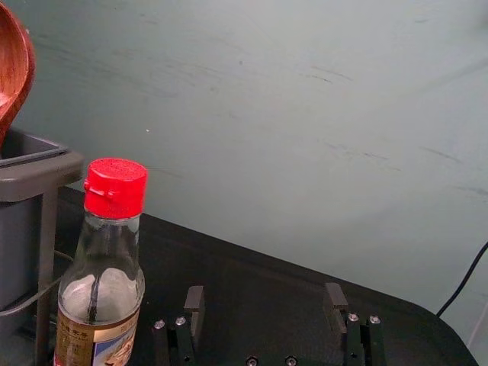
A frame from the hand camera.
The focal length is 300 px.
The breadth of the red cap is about 2.9 cm.
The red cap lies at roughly 14.7 cm from the camera.
